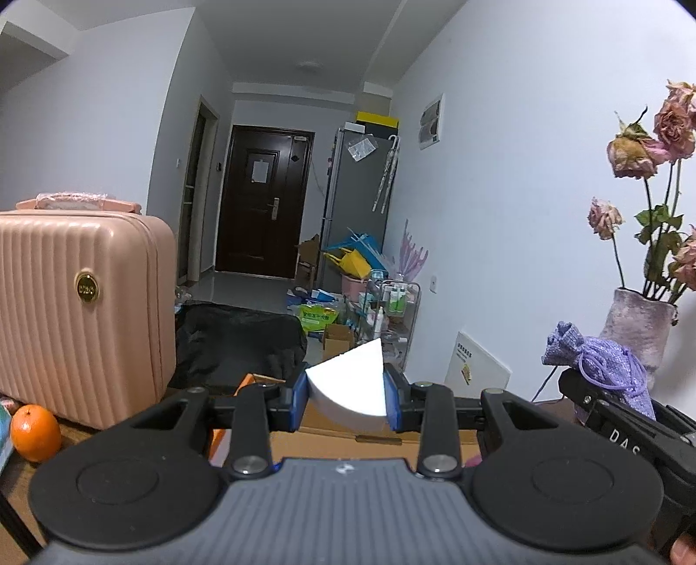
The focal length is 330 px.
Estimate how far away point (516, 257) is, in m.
1.050
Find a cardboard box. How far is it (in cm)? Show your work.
Position in the image: (339, 340)
Endpoints: (322, 342), (354, 342)
Span in pixels = 354 - 322 = 32 px
Physical span ≈ 19.8 cm
Depth = focal length · physical span / span in pixels = 330 · 19.8 / 32 = 204.2 cm
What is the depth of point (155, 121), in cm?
193.3
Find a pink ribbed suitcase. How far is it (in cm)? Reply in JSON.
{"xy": [88, 283], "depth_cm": 21.9}
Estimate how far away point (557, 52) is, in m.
0.718
